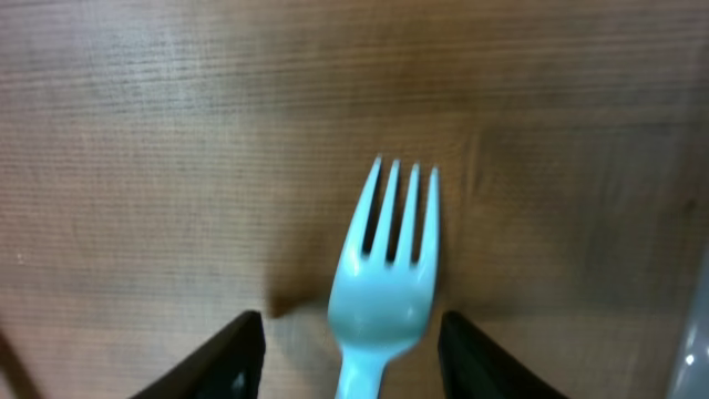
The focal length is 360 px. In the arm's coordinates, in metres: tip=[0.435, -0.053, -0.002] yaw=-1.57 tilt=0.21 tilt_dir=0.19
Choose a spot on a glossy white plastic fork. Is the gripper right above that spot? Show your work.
Glossy white plastic fork: pixel (382, 289)
Spot straight below the gripper: (351, 327)
Offset right in the picture ≈ 0.008 m
Offset up in the picture ≈ 0.012 m
Picture right, in the arm's axes = (cos(yaw), sin(yaw)) = (cos(-1.57), sin(-1.57)) = (0.001, -1.000)
Picture up, in the arm's axes = (-sin(yaw), cos(yaw)) = (1.000, 0.001)
Move = offset right * picture right + offset up * picture up = 0.008 * (0.001, -1.000) + 0.012 * (1.000, 0.001) = (0.012, -0.008) m
Target = tip + move = (0.435, -0.053) + (0.012, -0.008) = (0.447, -0.061) m
Distance to move = sqrt(0.012^2 + (-0.008)^2) = 0.014 m
Lined up (within 0.02 m)? 0.014 < 0.02, so yes
